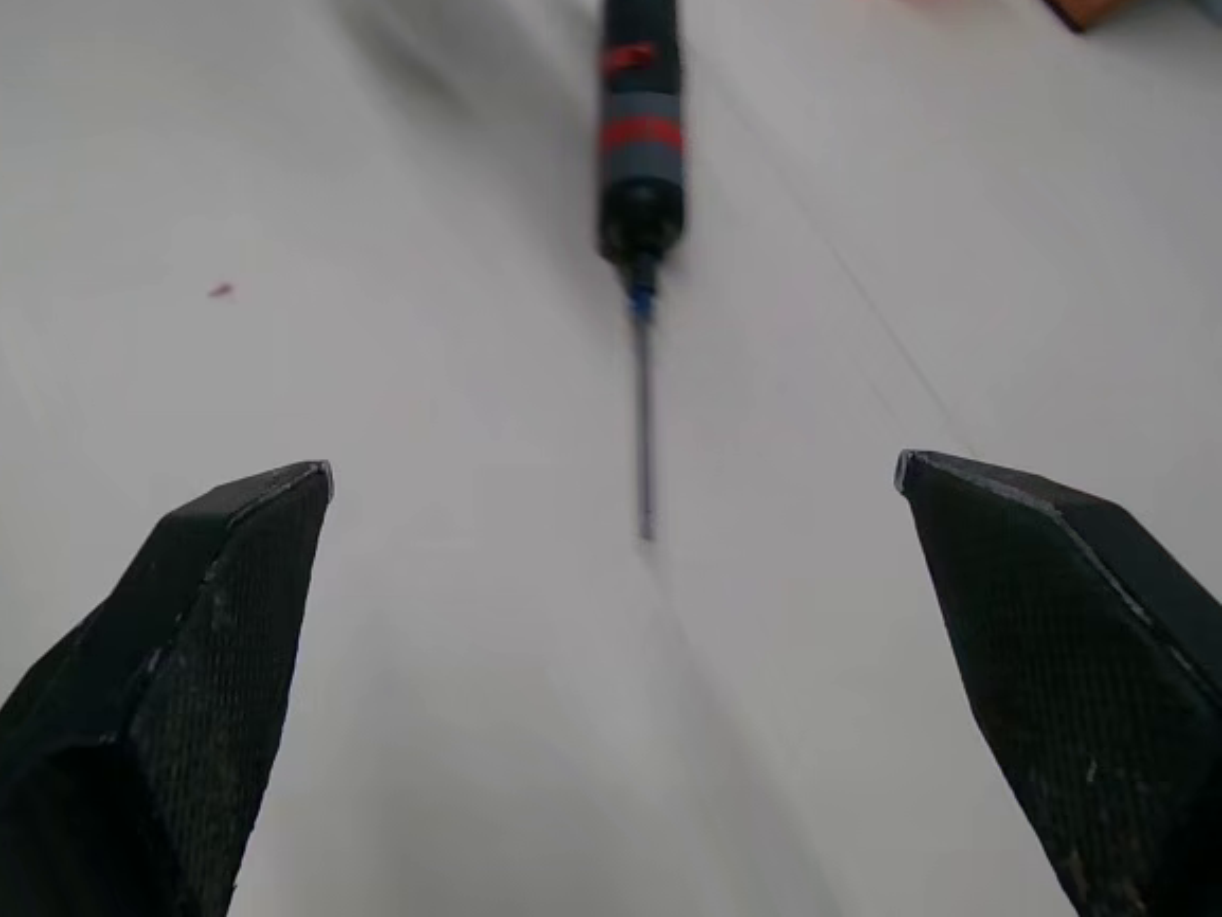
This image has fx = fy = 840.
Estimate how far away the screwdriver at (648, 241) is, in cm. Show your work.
Real size: about 2.8 cm
Opposite edges: (598, 241), (678, 241)
Size in pixels = 678 - 598 = 80 px
Depth = focal length * real size / size in pixels = 840 * 2.8 / 80 = 29.4 cm
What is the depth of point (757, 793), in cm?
21.3
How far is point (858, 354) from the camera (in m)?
0.307
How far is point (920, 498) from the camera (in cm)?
9.9
